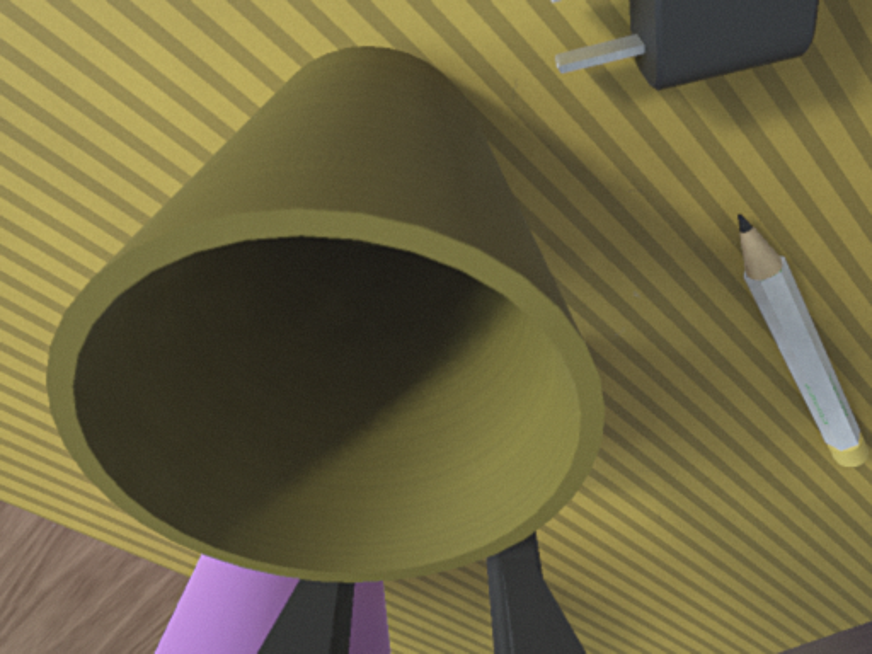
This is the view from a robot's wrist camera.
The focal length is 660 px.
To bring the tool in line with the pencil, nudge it right.
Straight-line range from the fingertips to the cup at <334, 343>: 4 cm.
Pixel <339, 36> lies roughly 10 cm from the fingertips.
